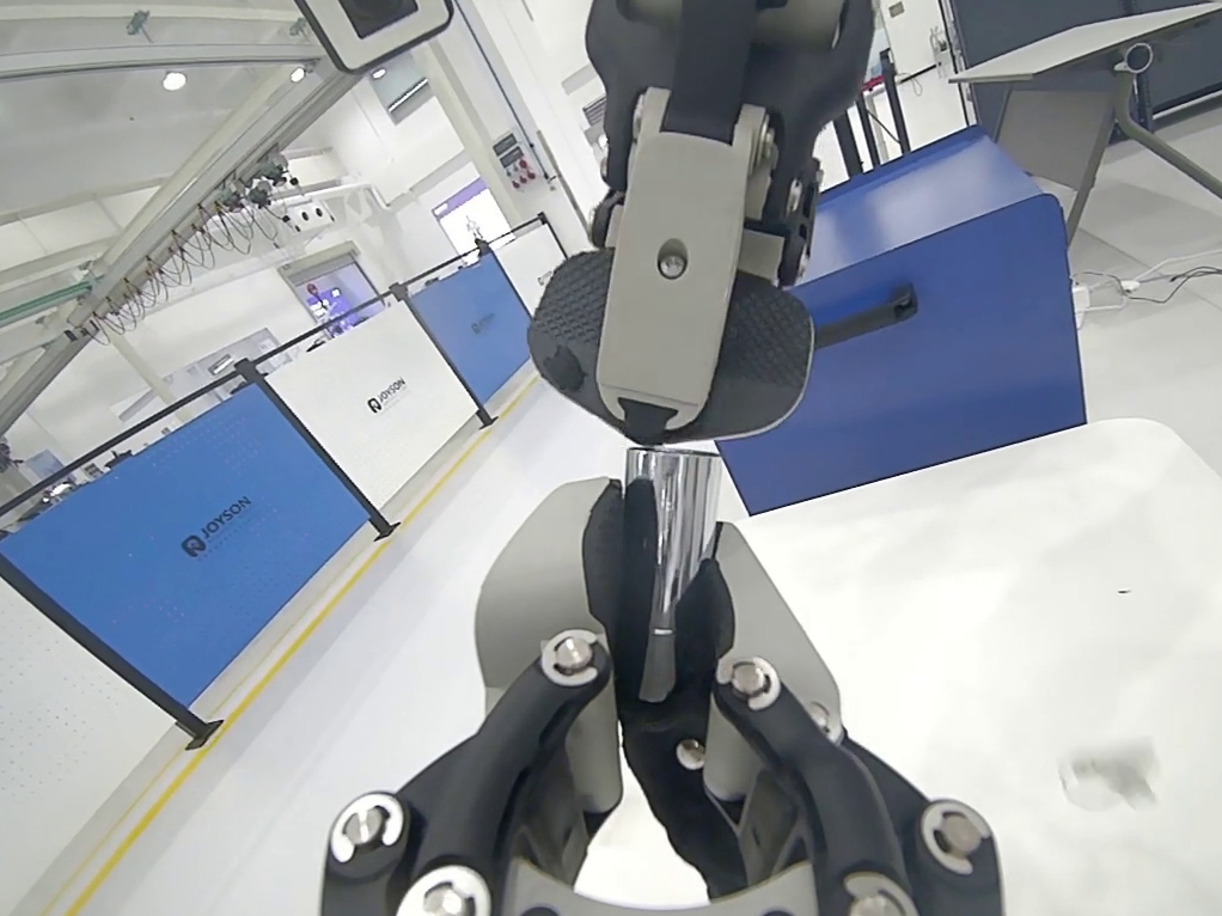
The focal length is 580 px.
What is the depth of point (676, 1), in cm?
9.0
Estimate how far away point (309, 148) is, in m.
5.335
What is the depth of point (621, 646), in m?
0.115
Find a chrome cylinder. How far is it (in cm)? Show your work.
Location: (682, 478)
Endpoints: (658, 700), (674, 450)
Apparent size = sqrt((674 - 658)^2 + (700 - 450)^2) = 251 px
Physical size: about 5.0 cm
Distance from the camera = focal length * physical size / apparent size = 580 * 5.0 / 251 = 11.6 cm
